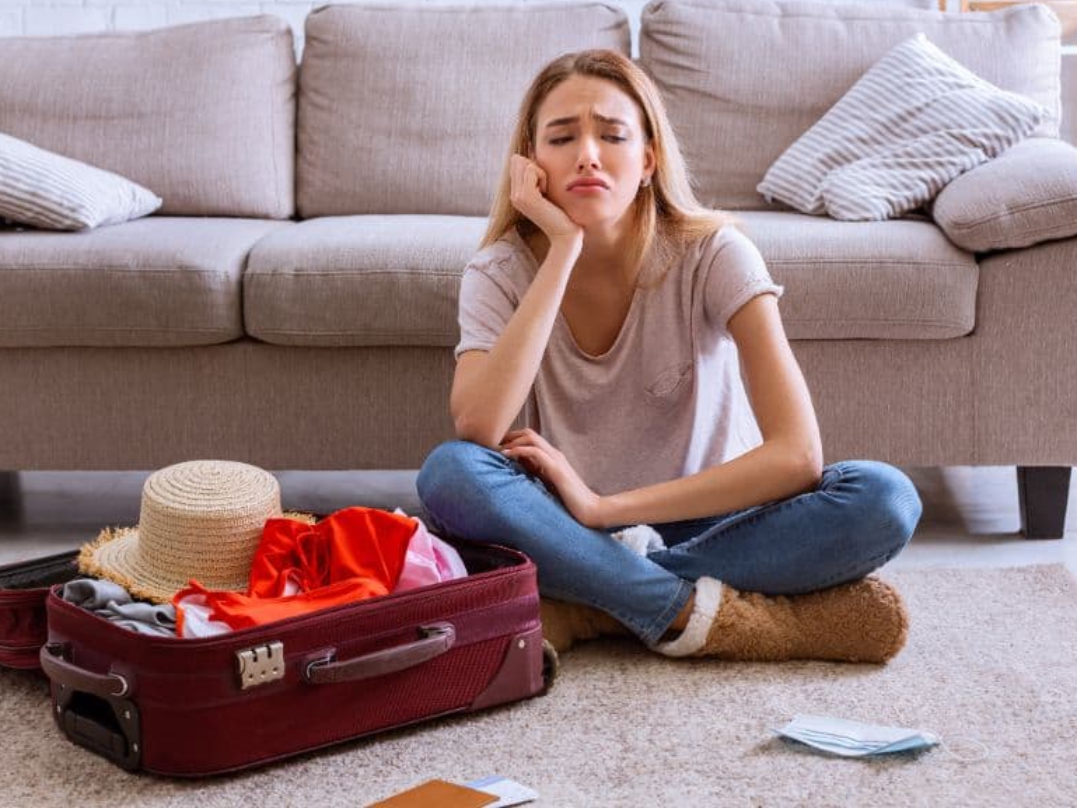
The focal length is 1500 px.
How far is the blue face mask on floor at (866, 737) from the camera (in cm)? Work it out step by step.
Edges: (780, 727), (931, 748)
Real size ≈ 16.1 cm
Size in pixels = sqrt((931 - 780)^2 + (748 - 727)^2) = 152 px
Depth = focal length * real size / size in pixels = 1500 * 16.1 / 152 = 158.9 cm
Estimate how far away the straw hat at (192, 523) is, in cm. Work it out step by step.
Edges: (80, 549), (256, 547)
Real size ≈ 20.7 cm
Size in pixels = sqrt((256 - 80)^2 + (549 - 547)^2) = 176 px
Depth = focal length * real size / size in pixels = 1500 * 20.7 / 176 = 176.4 cm
